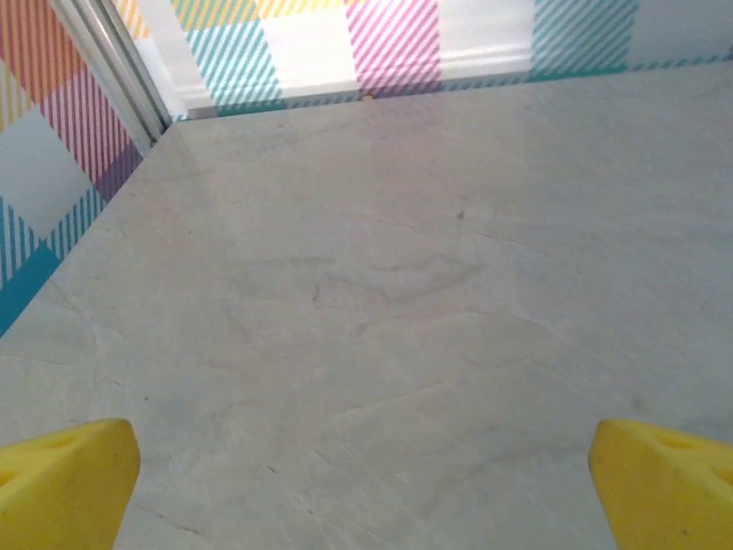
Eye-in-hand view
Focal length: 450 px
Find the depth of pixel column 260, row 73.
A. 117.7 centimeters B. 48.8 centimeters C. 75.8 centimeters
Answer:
B
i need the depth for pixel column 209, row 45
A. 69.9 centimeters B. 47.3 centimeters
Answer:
B
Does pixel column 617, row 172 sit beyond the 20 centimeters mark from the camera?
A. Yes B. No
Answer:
A
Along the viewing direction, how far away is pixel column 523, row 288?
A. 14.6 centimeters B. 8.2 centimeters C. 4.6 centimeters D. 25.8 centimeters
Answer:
D
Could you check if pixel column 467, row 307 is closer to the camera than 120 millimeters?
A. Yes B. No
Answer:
B
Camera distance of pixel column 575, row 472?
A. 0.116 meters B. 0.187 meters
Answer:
B
